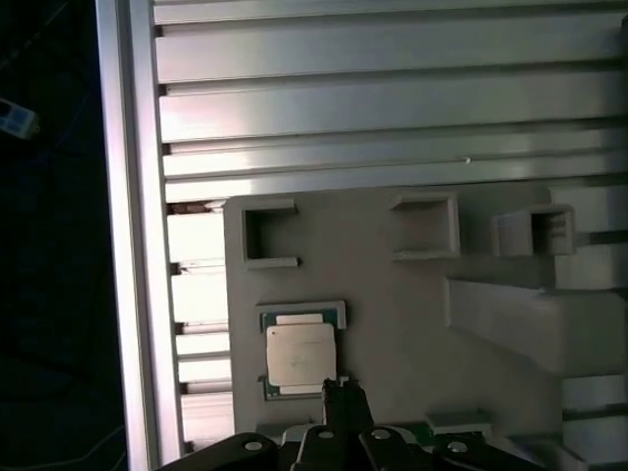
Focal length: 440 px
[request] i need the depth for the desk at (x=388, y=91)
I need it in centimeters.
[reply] 30.0
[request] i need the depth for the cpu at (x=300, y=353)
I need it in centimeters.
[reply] 26.9
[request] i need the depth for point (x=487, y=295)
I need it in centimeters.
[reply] 22.2
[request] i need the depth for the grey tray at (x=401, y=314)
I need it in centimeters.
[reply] 28.6
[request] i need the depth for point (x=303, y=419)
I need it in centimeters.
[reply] 28.2
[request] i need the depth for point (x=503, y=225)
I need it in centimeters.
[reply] 27.8
